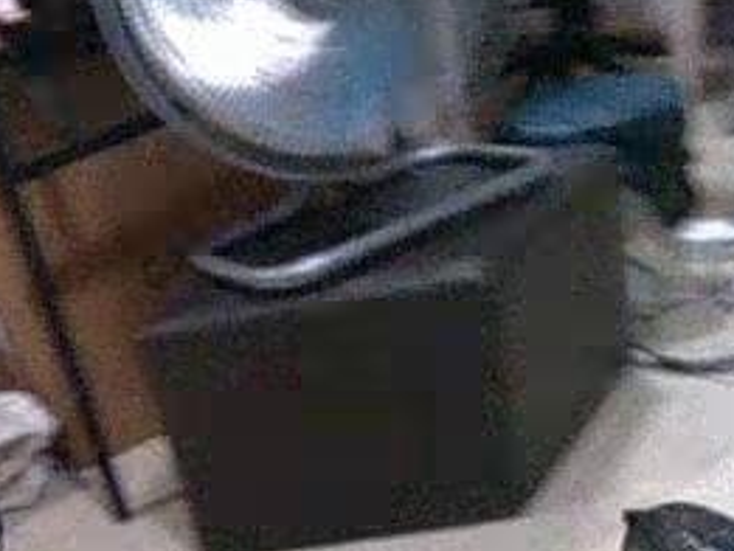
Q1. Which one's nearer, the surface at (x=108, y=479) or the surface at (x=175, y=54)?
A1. The surface at (x=175, y=54)

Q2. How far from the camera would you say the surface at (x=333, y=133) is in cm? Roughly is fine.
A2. Approx. 117 centimetres

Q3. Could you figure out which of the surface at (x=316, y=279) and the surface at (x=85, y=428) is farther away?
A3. The surface at (x=85, y=428)

